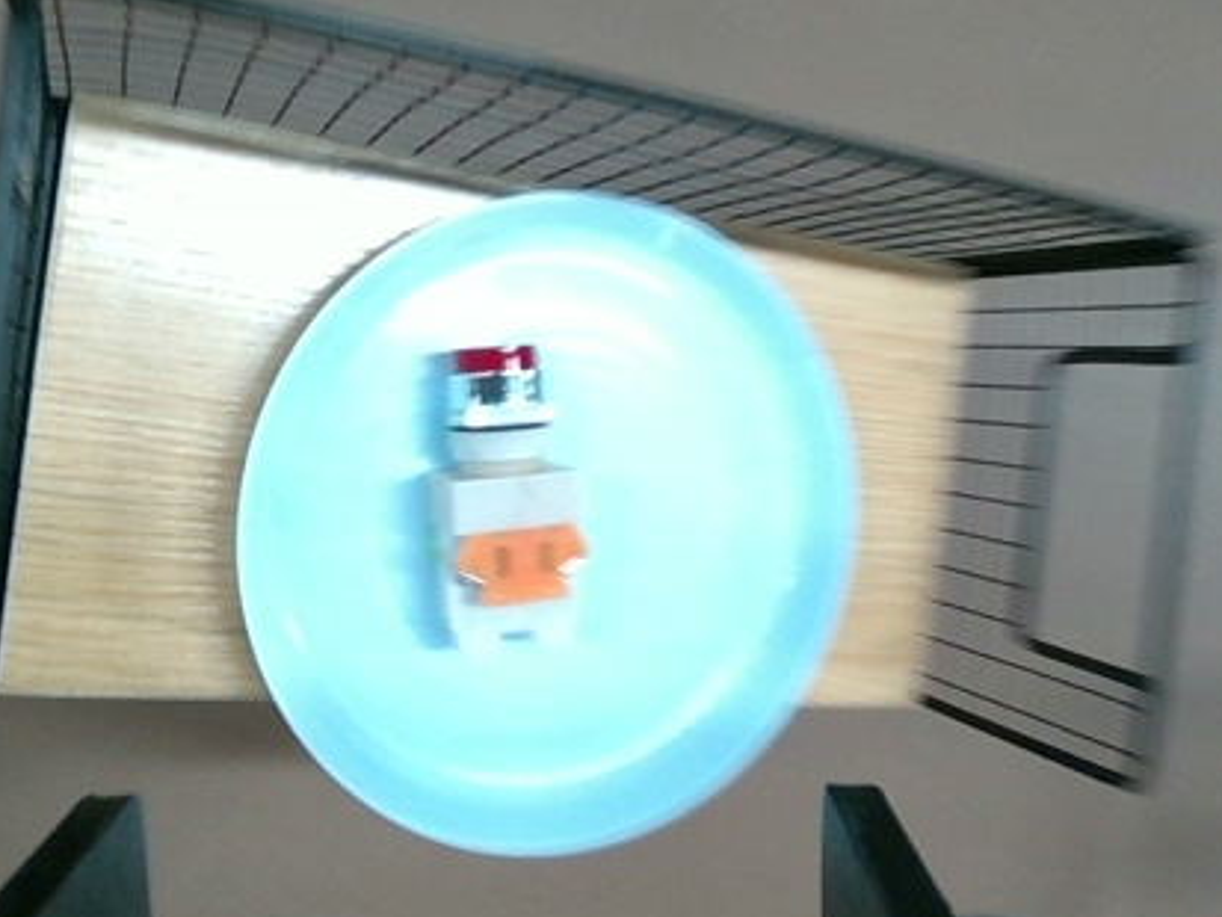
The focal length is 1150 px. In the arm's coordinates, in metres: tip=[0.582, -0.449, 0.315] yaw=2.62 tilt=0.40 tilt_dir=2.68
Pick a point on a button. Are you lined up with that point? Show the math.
Button: pixel (498, 504)
Going straight down, the gripper lands at: (294, 579)
Gap right in the picture ~ 0.051 m
Gap up in the picture ~ 0.020 m
Picture right, in the arm's axes = (cos(yaw), sin(yaw)) = (cos(2.62), sin(2.62)) = (-0.867, 0.498)
Picture up, in the arm's axes = (-sin(yaw), cos(yaw)) = (-0.498, -0.867)
Move = gap right * picture right + gap up * picture up = 0.051 * (-0.867, 0.498) + 0.020 * (-0.498, -0.867) = (-0.054, 0.008) m
Target = tip + move = (0.582, -0.449) + (-0.054, 0.008) = (0.528, -0.441) m
Length of the move = sqrt((-0.054)**2 + 0.008**2) = 0.055 m
Lined up (within 0.02 m)? 0.055 >= 0.02, so no
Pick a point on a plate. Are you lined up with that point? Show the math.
Plate: pixel (705, 522)
Going straight down, the gripper lands at: (294, 579)
Gap right in the picture ~ 0.128 m
Gap up in the picture ~ 0.003 m
Picture right, in the arm's axes = (cos(yaw), sin(yaw)) = (cos(2.62), sin(2.62)) = (-0.867, 0.498)
Picture up, in the arm's axes = (-sin(yaw), cos(yaw)) = (-0.498, -0.867)
Move = gap right * picture right + gap up * picture up = 0.128 * (-0.867, 0.498) + 0.003 * (-0.498, -0.867) = (-0.112, 0.061) m
Target = tip + move = (0.582, -0.449) + (-0.112, 0.061) = (0.470, -0.388) m
Length of the move = sqrt((-0.112)**2 + 0.061**2) = 0.128 m
Lined up (within 0.02 m)? 0.128 >= 0.02, so no
